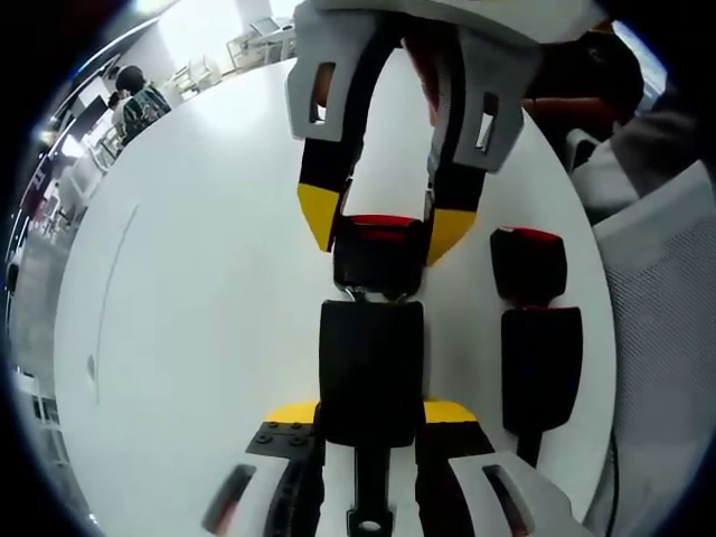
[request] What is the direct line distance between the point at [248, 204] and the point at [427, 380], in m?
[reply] around 0.190m
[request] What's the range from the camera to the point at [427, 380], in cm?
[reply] around 12.8cm
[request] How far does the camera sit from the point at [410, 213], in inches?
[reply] around 6.4in
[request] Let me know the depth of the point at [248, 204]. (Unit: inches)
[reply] around 6.8in
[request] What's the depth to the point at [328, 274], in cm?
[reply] around 15.1cm
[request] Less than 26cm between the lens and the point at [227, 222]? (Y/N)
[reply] Y
